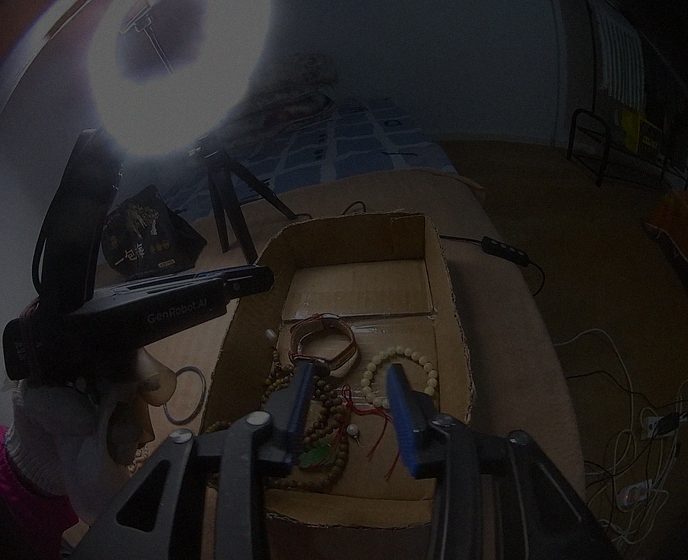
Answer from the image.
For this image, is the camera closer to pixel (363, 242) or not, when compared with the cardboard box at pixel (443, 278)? nope
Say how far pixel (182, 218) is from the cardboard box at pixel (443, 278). 16.0 inches
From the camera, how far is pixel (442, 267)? 8.1 inches
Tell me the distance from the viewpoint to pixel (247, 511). 1.7 inches
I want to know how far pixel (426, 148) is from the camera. 20.7 inches
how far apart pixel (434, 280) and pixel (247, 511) 9.3 inches
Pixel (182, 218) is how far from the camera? 14.3 inches
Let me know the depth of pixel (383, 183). 16.7 inches
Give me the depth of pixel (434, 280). 9.5 inches
